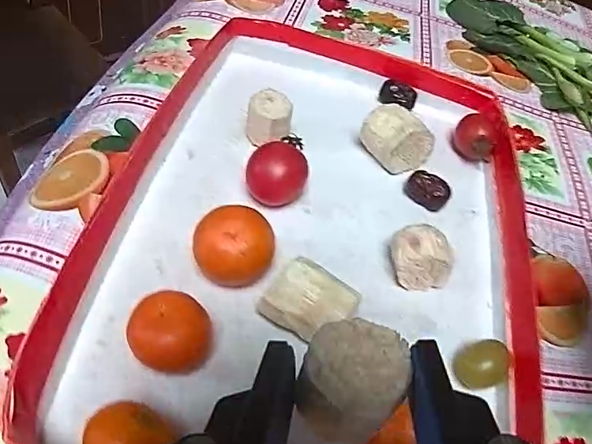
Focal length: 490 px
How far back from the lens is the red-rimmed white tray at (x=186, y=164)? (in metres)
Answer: Approximately 0.255 m.
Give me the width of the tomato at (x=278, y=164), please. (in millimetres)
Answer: It measures about 32 mm.
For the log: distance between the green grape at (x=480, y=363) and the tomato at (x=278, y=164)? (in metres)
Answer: Looks like 0.134 m.
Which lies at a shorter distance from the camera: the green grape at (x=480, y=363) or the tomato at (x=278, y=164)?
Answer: I'd say the green grape.
